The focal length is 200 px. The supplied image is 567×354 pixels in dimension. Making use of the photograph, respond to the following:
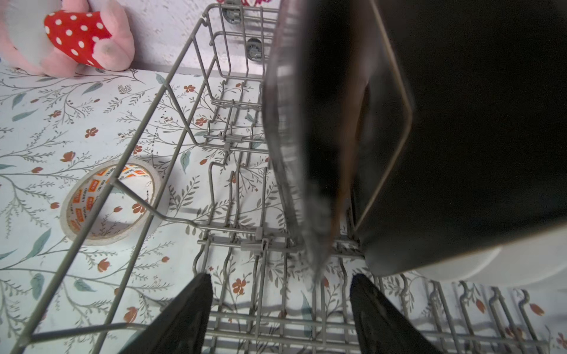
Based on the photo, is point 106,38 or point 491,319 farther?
point 106,38

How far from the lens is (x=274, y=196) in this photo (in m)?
0.240

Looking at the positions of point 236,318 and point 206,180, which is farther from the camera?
point 206,180

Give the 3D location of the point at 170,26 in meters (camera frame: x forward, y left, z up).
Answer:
(0.340, 0.190, 0.234)

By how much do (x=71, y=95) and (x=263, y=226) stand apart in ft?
1.186

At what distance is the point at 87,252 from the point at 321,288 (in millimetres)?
240

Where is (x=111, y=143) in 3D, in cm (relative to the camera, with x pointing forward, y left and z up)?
(26.8, 23.0, 3.6)

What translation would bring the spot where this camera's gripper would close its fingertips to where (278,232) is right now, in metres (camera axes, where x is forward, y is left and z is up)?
(0.122, 0.002, -0.011)

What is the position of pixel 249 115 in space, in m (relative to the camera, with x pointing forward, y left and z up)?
(0.305, 0.048, 0.082)

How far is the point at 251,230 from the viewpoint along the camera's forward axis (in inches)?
8.43

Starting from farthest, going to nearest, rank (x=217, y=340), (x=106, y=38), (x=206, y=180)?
(x=106, y=38) → (x=206, y=180) → (x=217, y=340)

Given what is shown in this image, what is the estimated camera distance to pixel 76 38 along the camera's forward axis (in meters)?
0.291

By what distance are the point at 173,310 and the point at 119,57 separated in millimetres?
391

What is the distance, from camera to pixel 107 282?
19.1 cm

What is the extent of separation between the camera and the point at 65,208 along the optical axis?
0.198 meters

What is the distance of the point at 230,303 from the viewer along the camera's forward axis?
0.185 metres

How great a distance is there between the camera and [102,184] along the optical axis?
230 mm

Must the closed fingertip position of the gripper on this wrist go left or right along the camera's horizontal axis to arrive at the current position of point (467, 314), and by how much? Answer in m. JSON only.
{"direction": "right", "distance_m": 0.180}

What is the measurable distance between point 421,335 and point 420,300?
6.97 inches

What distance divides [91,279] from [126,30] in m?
0.340

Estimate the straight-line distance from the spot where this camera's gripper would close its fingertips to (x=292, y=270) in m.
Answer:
0.116

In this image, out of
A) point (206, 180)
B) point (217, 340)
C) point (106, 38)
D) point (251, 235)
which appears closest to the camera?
point (217, 340)

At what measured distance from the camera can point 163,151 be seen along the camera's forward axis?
0.871ft

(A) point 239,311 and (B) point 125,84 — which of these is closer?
(A) point 239,311

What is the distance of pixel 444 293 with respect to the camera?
197mm

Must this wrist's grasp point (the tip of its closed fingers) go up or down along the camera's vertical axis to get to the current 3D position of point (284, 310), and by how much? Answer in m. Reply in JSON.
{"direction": "down", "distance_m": 0.070}

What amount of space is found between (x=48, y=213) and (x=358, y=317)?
1.054 feet
